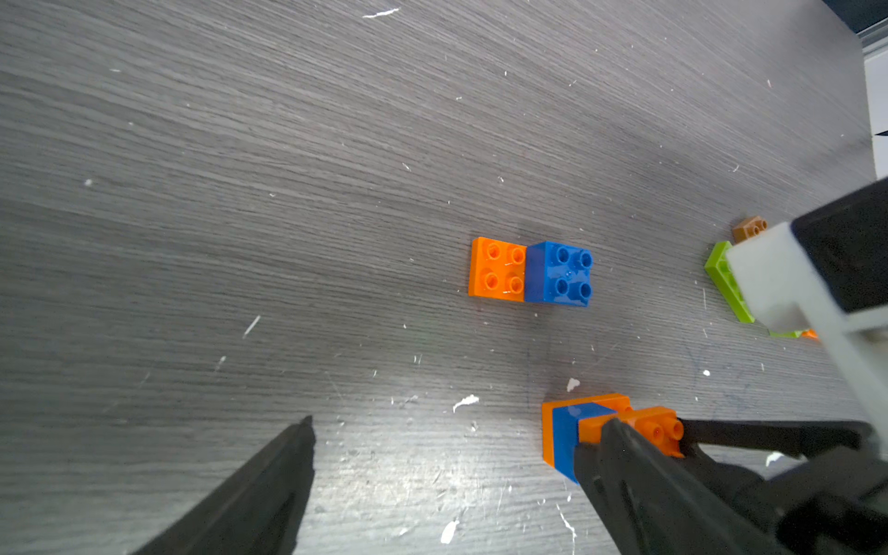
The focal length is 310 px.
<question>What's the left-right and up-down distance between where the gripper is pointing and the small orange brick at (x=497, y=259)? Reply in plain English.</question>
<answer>2.9cm to the right and 1.1cm up to line up with the small orange brick at (x=497, y=259).</answer>
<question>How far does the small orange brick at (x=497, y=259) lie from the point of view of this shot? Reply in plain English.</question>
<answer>About 18.2cm from the camera.</answer>
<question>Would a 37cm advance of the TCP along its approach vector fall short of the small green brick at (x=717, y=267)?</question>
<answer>no</answer>
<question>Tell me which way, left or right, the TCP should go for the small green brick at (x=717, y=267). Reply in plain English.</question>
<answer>From what I can see, right.</answer>
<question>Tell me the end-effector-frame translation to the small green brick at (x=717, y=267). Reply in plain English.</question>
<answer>Using the gripper's own axes, the move from the fingertips to the small green brick at (x=717, y=267) is 22.5cm to the right, 2.8cm down and 17.0cm forward.</answer>
